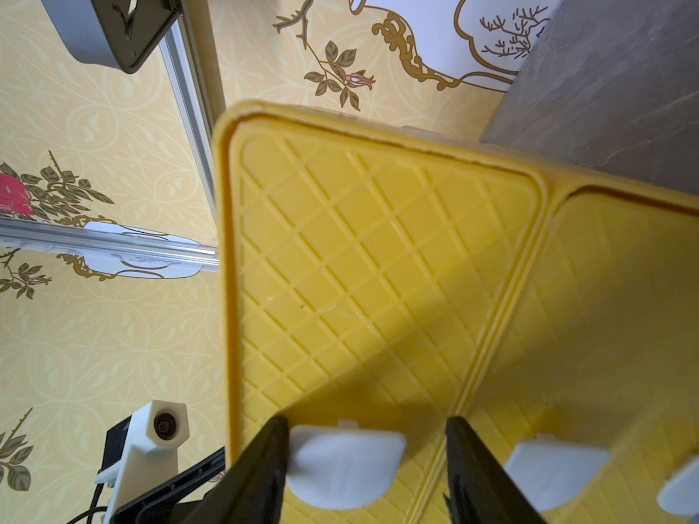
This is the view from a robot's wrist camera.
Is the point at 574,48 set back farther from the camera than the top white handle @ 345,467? yes
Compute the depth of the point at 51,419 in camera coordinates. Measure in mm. 548 millimetres
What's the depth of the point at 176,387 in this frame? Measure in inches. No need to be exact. 24 inches
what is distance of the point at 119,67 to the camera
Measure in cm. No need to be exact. 24 centimetres
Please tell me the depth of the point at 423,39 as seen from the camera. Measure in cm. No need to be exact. 35 centimetres
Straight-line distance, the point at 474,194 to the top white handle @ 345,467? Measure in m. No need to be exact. 0.08 metres
